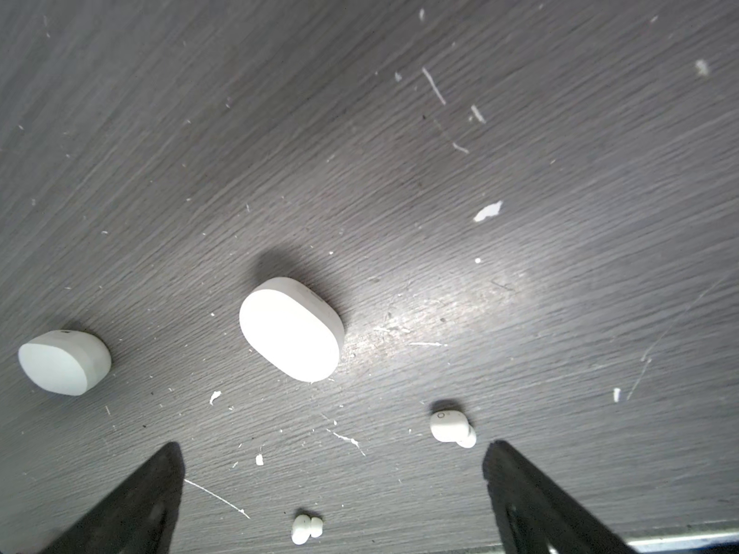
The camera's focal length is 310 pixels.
From this vantage point, how far off is the spot at <90, 317>?
Answer: 8.2 inches
Distance of the spot at <57, 181> from the lens?
Answer: 6.8 inches
Let me know the depth of the spot at <103, 381>.
Answer: 9.0 inches
Find the distance between the spot at <304, 412> and the camera.
Answer: 8.3 inches
how far away is the spot at <258, 418> from the camera in this shot
Answer: 8.6 inches
please estimate depth for the spot at <156, 349>
Answer: 8.2 inches
Quick check: how far is the spot at <304, 412> from the spot at <258, 418>?
Answer: 1.5 inches
Compute the depth of the spot at <467, 372> in camera coordinates.
Answer: 7.2 inches
